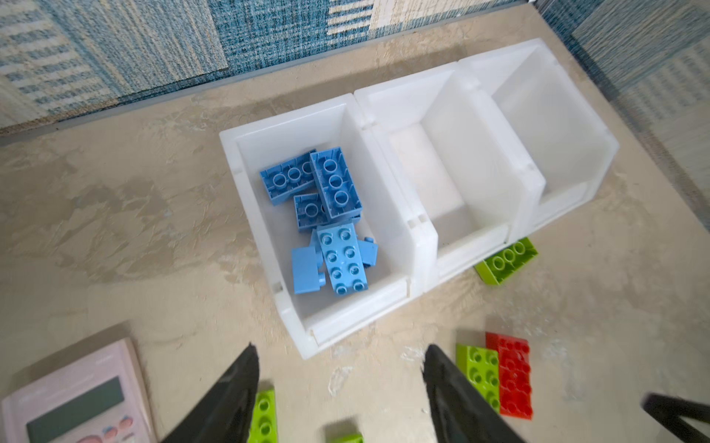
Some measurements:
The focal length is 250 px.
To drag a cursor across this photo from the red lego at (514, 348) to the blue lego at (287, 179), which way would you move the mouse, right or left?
left
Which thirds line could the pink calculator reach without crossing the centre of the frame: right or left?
left
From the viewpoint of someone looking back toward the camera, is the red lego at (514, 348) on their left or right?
left
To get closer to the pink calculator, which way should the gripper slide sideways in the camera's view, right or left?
left
